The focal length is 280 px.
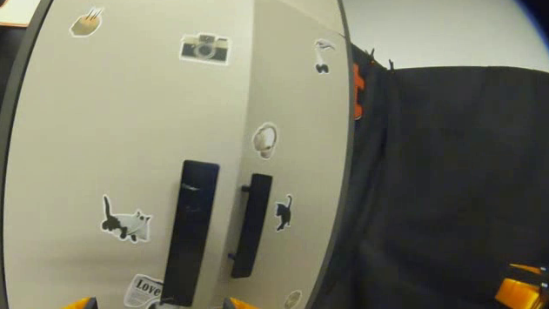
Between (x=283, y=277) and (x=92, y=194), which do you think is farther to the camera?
(x=283, y=277)

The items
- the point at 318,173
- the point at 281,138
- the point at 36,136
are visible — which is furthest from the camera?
the point at 318,173

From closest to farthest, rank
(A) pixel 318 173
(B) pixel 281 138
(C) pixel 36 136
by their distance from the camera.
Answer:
(C) pixel 36 136 < (B) pixel 281 138 < (A) pixel 318 173

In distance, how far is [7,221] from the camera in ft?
0.59

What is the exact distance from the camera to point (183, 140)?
255 mm

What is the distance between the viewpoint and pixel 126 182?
0.23 metres

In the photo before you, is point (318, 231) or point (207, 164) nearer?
point (207, 164)

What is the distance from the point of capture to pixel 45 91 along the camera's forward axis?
20.6 cm

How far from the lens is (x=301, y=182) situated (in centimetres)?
38.6

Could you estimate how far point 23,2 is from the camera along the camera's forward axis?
0.37m

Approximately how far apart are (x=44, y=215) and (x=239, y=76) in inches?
10.28

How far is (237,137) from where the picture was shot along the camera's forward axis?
0.27 metres

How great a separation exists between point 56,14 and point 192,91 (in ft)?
0.66

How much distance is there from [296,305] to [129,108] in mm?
428

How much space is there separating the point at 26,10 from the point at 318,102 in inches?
26.90

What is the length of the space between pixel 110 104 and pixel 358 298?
4.329 ft

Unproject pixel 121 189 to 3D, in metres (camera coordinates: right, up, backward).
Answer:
(-0.144, -0.037, -0.232)

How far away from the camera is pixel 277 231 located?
35.8 centimetres

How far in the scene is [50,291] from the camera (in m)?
0.19

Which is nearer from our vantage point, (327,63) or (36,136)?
(36,136)

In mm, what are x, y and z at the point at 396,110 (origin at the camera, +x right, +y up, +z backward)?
(585, 233, -1196)

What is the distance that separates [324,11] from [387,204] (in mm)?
955

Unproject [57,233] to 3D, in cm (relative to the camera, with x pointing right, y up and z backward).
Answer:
(-21.0, -9.0, -20.4)
